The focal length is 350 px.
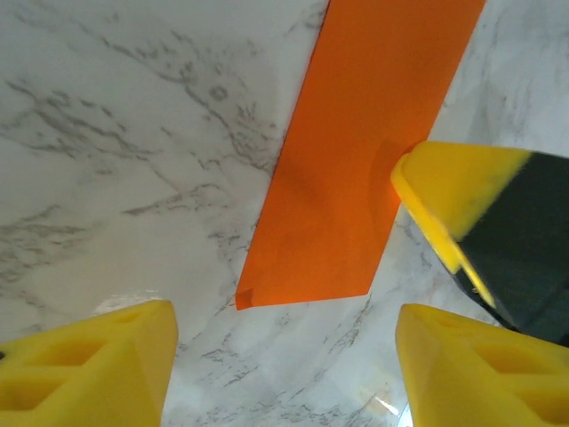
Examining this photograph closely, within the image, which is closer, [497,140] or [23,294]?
[23,294]

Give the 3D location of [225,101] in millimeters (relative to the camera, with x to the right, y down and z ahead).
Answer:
(-17, -32, 100)

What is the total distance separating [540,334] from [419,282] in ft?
0.466

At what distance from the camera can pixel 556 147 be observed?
41.8 centimetres

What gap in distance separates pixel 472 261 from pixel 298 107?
0.078m

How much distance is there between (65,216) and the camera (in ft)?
0.269

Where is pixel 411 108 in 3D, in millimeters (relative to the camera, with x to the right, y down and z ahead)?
(61, -49, 166)

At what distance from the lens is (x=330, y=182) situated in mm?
145

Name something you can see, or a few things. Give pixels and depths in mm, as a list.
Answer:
- paper (364, 151): 154 mm

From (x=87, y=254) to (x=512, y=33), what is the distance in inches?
10.48

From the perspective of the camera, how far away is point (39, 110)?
7.2 cm

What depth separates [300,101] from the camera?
12.0cm

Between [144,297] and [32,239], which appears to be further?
[144,297]

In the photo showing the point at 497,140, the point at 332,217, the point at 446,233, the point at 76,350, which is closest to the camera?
the point at 76,350

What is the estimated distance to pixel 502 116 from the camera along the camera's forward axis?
25.8cm

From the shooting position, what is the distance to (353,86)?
0.135m

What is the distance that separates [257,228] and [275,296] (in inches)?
1.45

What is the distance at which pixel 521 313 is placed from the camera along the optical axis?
0.111 metres
